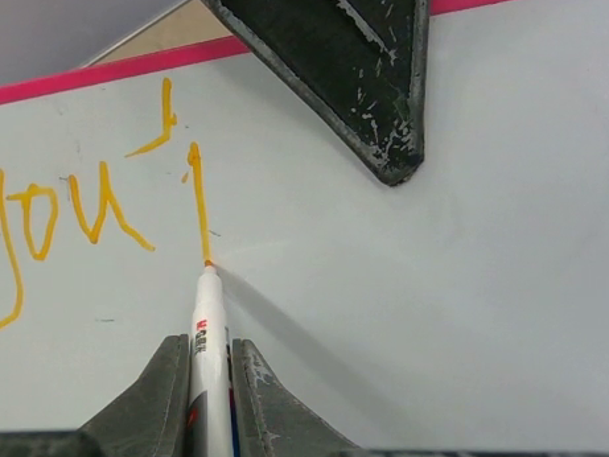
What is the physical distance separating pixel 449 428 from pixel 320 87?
112 mm

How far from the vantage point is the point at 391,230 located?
0.576 feet

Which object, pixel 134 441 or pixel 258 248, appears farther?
pixel 258 248

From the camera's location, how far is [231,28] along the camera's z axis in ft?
0.477

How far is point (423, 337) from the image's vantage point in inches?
7.12

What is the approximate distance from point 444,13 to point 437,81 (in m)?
0.017

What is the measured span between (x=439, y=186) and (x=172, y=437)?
11.5cm

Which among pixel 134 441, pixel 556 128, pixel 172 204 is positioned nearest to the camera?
pixel 134 441

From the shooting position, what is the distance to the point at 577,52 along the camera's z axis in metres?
0.160

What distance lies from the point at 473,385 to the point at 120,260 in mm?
121

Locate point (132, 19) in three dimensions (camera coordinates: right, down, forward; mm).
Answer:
(-193, -235, 632)

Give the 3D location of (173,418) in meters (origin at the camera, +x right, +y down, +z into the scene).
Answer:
(-0.021, 0.030, 0.088)

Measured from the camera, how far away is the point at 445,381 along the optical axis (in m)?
0.182

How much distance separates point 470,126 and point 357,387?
0.285 ft

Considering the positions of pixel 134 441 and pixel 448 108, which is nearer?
pixel 134 441

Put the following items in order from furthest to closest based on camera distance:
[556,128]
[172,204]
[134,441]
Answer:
[172,204] → [556,128] → [134,441]

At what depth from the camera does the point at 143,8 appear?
0.630 meters

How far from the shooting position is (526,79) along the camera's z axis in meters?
0.162

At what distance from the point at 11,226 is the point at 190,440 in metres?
0.134

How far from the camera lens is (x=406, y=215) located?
174 mm

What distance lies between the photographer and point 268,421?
8.8 centimetres

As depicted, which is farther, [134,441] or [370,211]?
[370,211]

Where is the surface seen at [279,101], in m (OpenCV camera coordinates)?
(-0.008, -0.038, 0.173)
